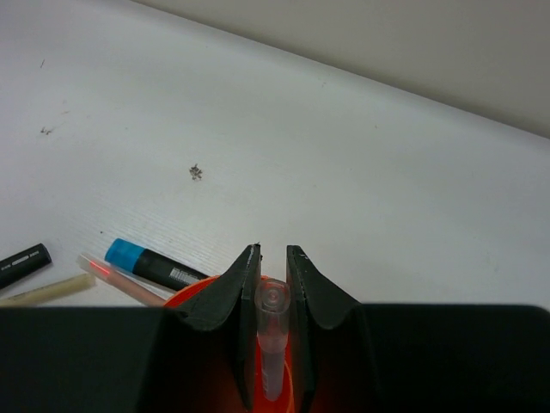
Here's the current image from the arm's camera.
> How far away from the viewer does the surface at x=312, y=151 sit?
Approx. 42.2 cm.
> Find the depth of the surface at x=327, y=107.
Approx. 46.3 cm.
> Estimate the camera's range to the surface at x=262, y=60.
Approx. 50.5 cm.
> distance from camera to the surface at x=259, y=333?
Approx. 13.0 cm.
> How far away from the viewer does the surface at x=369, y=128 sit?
Approx. 44.8 cm.
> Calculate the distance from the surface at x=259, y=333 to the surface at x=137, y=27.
Approx. 55.7 cm.
